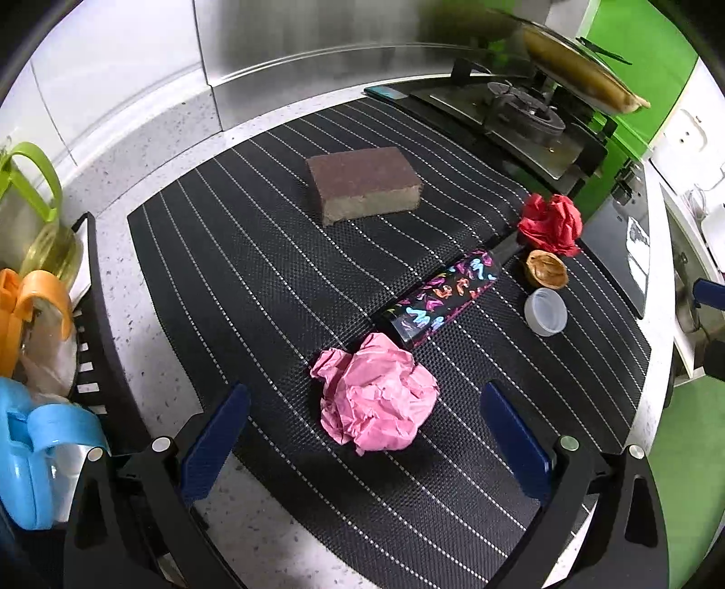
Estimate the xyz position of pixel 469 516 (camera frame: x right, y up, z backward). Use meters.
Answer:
(0.057, -0.115, -0.113)

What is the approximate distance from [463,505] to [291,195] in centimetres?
23.1

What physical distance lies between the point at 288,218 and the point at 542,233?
18.6cm

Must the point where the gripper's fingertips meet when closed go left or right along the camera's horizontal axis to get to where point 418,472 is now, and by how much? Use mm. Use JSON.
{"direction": "right", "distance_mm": 28}

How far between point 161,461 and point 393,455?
0.107m

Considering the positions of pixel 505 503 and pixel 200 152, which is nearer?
pixel 505 503

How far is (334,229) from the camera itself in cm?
18.0

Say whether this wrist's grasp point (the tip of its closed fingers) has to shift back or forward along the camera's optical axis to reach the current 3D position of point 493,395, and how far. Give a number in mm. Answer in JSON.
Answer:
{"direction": "back", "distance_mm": 35}

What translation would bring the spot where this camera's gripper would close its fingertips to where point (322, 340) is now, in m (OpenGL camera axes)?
(-0.022, 0.017, -0.017)

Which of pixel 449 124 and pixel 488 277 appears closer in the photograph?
pixel 488 277

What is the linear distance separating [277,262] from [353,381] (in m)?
0.096

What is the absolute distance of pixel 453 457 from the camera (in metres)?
0.128

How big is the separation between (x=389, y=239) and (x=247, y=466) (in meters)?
0.160

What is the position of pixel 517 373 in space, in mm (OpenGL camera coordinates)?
(93, -40, -149)

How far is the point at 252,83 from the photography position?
0.204 m

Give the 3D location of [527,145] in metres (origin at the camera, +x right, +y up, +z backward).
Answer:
(0.191, 0.190, -0.247)

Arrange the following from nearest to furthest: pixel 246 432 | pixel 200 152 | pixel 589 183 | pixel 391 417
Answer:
1. pixel 391 417
2. pixel 246 432
3. pixel 200 152
4. pixel 589 183

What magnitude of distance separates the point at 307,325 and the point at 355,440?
0.231 feet

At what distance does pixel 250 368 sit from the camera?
0.453ft

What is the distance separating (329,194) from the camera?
160 mm

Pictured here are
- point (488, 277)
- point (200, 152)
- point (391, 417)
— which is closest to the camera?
point (391, 417)

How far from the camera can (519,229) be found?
0.176 meters

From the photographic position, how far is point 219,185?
192mm

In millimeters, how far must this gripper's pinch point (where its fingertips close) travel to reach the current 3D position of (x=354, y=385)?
27

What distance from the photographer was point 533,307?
6.10 inches

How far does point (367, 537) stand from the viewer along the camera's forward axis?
0.107 meters

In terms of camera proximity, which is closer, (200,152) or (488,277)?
(488,277)
